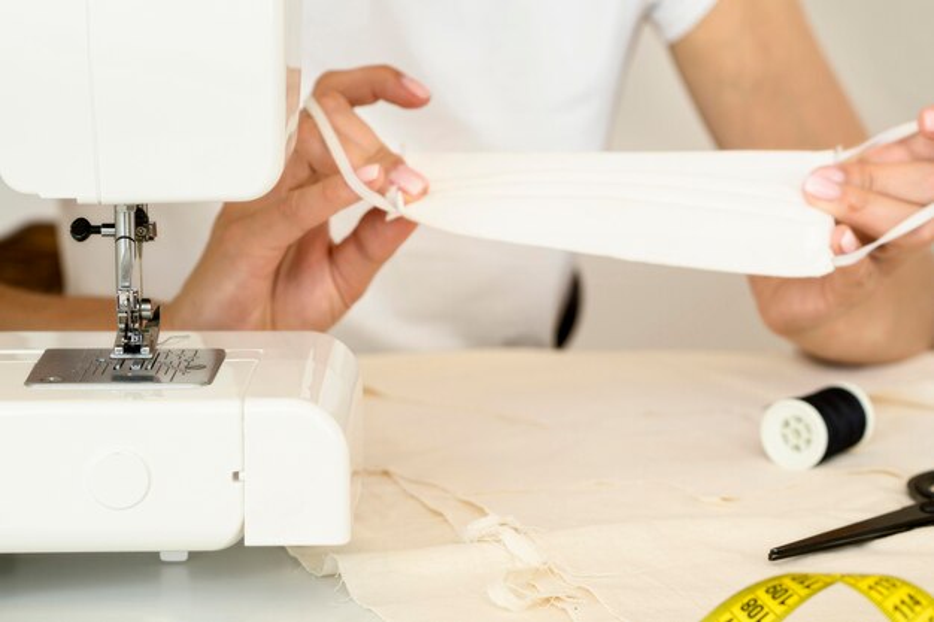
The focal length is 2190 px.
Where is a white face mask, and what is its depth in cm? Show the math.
Position in the image: (637, 206)
Edge pixels: (342, 175), (928, 220)
Size in the image = sqrt((928 - 342)^2 + (220 - 175)^2) = 588 px
Real size ≈ 23.7 cm
Distance from the camera = focal length * real size / size in the image = 2190 * 23.7 / 588 = 88.3 cm
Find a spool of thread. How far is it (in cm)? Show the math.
Position in the image: (816, 425)
Edge pixels: (763, 445), (872, 406)
Size in the image = sqrt((872 - 763)^2 + (445 - 406)^2) = 116 px
Real size ≈ 4.7 cm
Distance from the camera = focal length * real size / size in the image = 2190 * 4.7 / 116 = 88.7 cm
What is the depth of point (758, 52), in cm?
109.3
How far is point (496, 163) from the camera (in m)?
0.903
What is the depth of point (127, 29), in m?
0.727
